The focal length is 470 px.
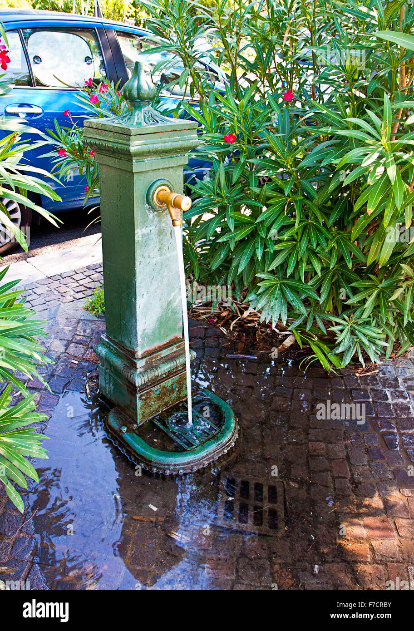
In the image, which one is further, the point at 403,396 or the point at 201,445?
the point at 403,396

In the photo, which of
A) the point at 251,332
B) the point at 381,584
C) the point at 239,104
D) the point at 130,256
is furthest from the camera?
the point at 251,332

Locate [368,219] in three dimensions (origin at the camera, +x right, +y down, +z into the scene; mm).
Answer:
(869, -515, 2512)

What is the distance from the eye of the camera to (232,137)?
9.25ft

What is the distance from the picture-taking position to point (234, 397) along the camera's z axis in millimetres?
3021

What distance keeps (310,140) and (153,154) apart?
1.47 m

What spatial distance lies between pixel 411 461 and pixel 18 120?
8.51 ft

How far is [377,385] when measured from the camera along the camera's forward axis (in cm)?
318

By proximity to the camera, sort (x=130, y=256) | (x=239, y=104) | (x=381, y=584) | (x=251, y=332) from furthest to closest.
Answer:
(x=251, y=332), (x=239, y=104), (x=130, y=256), (x=381, y=584)

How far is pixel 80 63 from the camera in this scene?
497cm

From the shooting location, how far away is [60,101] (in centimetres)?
475

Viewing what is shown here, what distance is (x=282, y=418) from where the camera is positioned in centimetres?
287

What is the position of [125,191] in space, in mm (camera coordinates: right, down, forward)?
(-394, -601, 2264)

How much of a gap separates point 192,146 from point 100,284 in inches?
85.6

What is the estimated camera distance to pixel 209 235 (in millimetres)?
2883

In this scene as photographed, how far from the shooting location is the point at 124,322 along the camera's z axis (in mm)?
2594

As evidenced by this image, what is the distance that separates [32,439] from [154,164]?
138cm

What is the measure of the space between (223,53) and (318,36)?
0.68m

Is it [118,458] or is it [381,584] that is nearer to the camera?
[381,584]

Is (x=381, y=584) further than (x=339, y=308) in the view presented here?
No

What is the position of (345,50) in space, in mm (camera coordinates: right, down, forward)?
(798, -1526, 2691)

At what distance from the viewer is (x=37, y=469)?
243 cm

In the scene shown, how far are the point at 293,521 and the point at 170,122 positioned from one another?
2.00 meters
